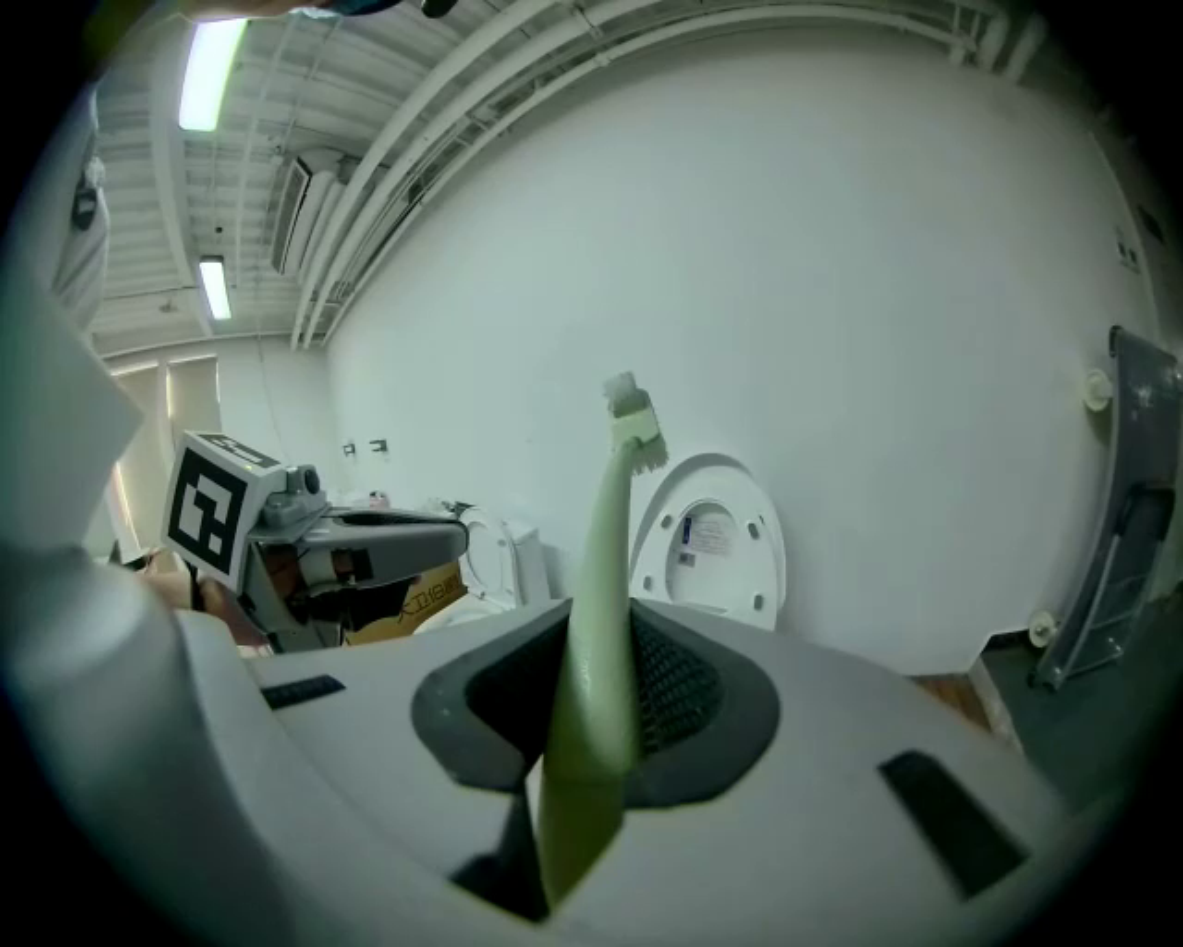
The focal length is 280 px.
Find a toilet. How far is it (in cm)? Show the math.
Position in the image: (708, 548)
Edge pixels: (643, 517), (785, 553)
Size in the image = √((785 − 643)² + (553 − 517)²) = 146 px
Actual size ≈ 38.6 cm
Depth = focal length × actual size / size in the image = 280 × 38.6 / 146 = 74.0 cm
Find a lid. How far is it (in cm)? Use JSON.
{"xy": [487, 566], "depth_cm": 107.1}
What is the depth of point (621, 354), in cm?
85.9
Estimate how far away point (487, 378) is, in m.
1.216
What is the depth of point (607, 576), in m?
0.098
